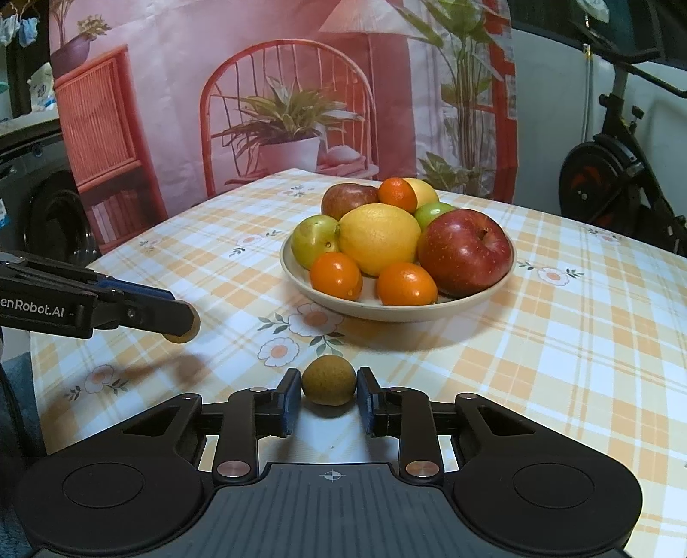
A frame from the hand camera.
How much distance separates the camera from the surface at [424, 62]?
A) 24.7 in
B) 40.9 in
A
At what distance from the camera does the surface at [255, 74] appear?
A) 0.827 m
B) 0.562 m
B
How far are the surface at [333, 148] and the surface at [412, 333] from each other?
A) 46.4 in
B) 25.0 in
B
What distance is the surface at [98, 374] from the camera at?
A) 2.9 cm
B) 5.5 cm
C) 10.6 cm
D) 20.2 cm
D
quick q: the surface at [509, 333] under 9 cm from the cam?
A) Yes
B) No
B
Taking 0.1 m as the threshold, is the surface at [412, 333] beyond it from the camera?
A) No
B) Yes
B
